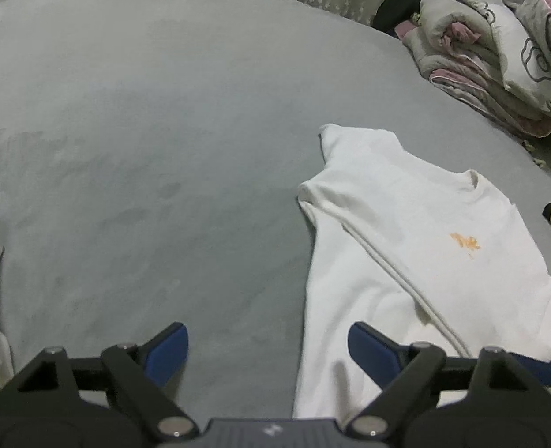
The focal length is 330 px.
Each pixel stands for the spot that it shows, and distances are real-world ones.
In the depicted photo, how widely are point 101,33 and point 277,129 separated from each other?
1.182 feet

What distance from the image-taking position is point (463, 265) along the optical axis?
0.267 meters

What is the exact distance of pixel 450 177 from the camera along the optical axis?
1.249 feet

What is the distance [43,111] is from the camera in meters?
0.249

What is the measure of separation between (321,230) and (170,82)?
249mm

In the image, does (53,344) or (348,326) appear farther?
(348,326)

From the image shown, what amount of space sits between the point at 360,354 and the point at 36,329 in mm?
163

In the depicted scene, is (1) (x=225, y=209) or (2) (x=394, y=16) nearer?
(1) (x=225, y=209)

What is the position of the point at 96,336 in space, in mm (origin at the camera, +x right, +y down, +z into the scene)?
(-92, 55, 143)

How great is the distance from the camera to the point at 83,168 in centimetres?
21.5

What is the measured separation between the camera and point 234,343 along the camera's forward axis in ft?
0.544

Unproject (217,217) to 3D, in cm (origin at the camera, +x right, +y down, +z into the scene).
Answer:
(-3.9, -0.5, 22.2)

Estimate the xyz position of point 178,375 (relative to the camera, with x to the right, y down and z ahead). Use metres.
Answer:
(-0.048, 0.073, 0.144)

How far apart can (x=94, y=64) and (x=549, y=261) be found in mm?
676

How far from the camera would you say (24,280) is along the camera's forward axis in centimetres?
14.7

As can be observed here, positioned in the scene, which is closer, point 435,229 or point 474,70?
point 435,229

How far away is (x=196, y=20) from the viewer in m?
0.546

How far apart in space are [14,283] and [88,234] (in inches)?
2.24

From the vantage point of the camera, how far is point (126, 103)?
28.8 centimetres

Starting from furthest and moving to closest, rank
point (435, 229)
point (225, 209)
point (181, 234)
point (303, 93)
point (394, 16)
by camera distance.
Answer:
point (394, 16) → point (303, 93) → point (435, 229) → point (225, 209) → point (181, 234)

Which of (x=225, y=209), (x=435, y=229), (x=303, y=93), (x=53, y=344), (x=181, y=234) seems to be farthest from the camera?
(x=303, y=93)

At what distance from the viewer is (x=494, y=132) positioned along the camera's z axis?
0.705 metres

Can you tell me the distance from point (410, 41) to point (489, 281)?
1107 mm
